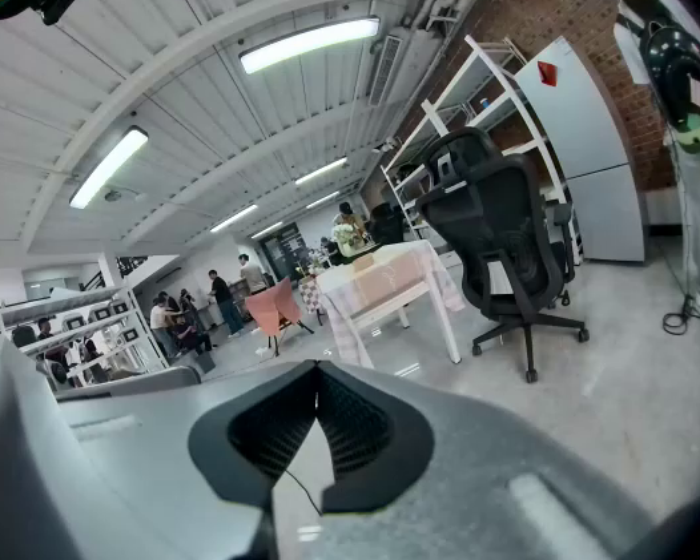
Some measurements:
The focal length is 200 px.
### Verify: the spot at pixel x=200, y=124 has smaller depth from the camera than the spot at pixel x=399, y=281. Write 1 for yes and 0 for no.
0

### If I'm looking through this camera, how far away is the spot at pixel x=430, y=333? Say it as you would aloud.
One hundred fifty-nine centimetres.

### How far does the spot at pixel x=200, y=124 sit from the spot at pixel x=181, y=153? Say it as you would aloud.
Fifty-three centimetres.

### the spot at pixel x=181, y=153 or the spot at pixel x=151, y=142 nearer to camera
The spot at pixel x=151, y=142.

### What's the depth to the spot at pixel x=382, y=266? Say it as you would aloud.
Ninety-six centimetres.

### how far is it the spot at pixel x=151, y=142 to the spot at pixel x=430, y=333
Say it as you would aloud.
Three hundred forty-one centimetres.

### how far away is the spot at pixel x=410, y=132 from the camera in this shot
Say it as you would aloud.
Three hundred fifteen centimetres.

